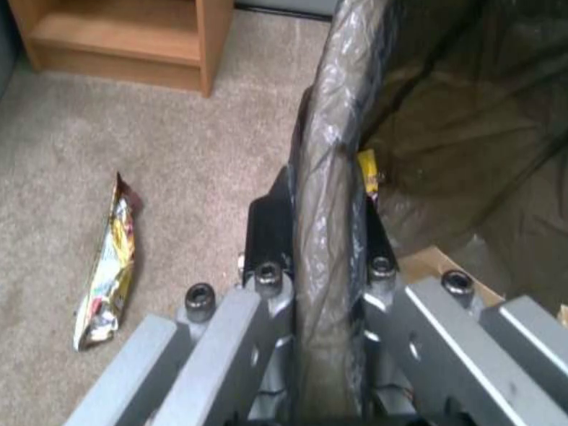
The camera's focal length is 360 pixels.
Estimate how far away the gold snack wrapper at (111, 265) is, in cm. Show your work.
Actual size ≈ 6.0 cm
Edge pixels: (95, 261), (133, 272)
Apparent size = √((133 − 95)² + (272 − 261)²) = 40 px
Distance = focal length × actual size ÷ apparent size = 360 × 6.0 ÷ 40 = 54.0 cm
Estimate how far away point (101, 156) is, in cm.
67.4
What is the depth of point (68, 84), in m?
0.775
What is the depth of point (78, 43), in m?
0.761
